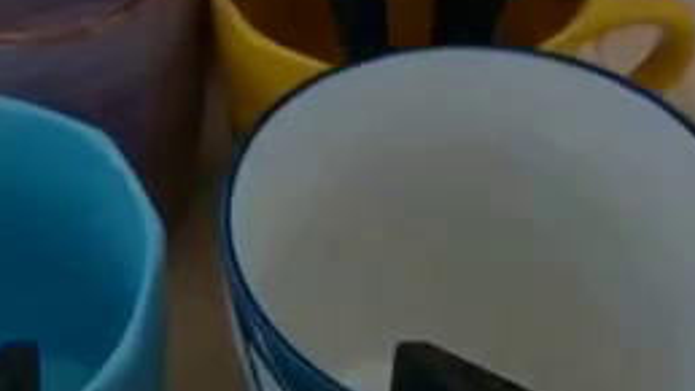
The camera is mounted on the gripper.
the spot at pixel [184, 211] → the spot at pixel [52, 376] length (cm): 7
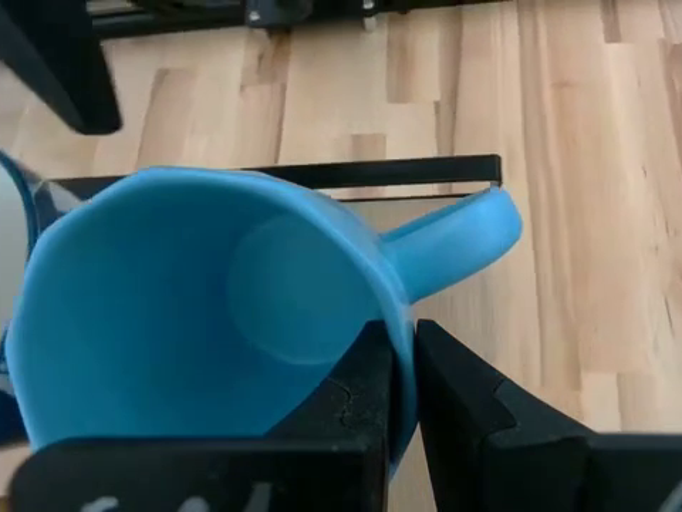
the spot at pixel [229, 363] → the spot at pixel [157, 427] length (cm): 3
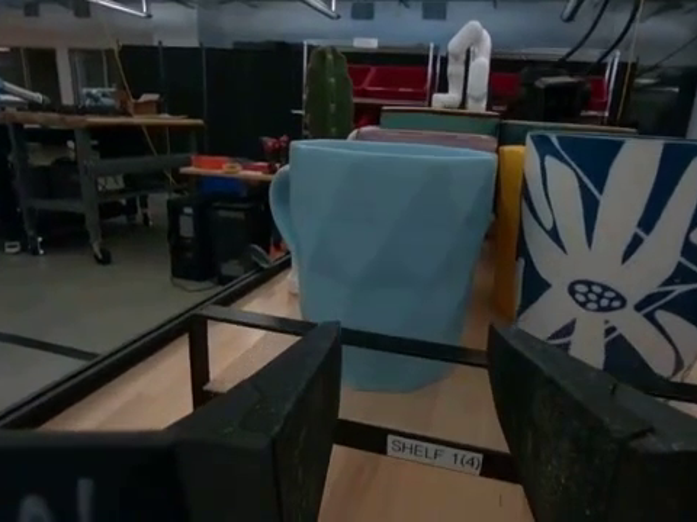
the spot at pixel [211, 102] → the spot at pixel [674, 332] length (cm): 440
